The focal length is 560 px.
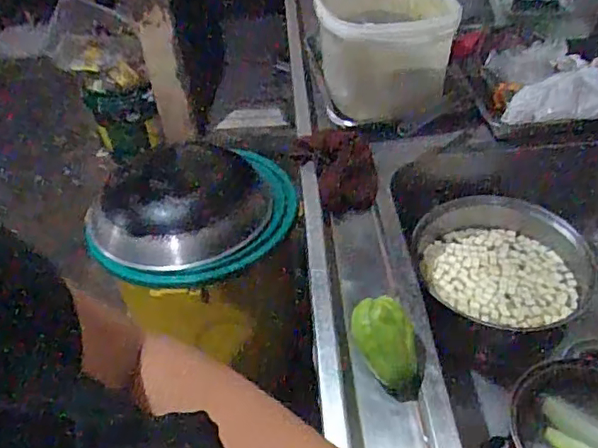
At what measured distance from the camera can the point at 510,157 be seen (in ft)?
2.835

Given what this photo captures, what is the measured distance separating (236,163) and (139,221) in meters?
0.239

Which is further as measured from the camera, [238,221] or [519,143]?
[238,221]

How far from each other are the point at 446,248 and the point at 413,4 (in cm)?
45.3

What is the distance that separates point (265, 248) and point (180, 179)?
21.4cm

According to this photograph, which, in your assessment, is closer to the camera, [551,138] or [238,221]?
[551,138]

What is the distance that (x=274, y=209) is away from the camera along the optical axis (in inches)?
43.15

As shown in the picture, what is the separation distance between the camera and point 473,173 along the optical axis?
87.1 cm

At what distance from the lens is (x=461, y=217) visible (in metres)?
0.866

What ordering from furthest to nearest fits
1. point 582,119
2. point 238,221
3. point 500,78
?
point 238,221, point 500,78, point 582,119

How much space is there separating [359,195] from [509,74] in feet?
1.109

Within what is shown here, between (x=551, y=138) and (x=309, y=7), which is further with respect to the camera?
(x=309, y=7)

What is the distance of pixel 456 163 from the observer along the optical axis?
0.868 m

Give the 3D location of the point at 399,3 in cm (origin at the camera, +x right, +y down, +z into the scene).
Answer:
(17.9, -39.4, 99.3)

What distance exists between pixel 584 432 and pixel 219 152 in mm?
753

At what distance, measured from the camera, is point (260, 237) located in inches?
43.14

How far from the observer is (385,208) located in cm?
85.5

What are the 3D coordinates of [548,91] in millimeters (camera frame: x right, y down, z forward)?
(373, -198, 816)

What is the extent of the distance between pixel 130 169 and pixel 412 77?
57.5 centimetres

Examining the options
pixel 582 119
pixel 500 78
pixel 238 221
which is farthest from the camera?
pixel 238 221

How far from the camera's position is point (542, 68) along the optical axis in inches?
35.23

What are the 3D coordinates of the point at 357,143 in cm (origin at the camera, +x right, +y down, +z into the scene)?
(8.9, -12.3, 85.1)

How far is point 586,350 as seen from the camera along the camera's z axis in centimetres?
68.3
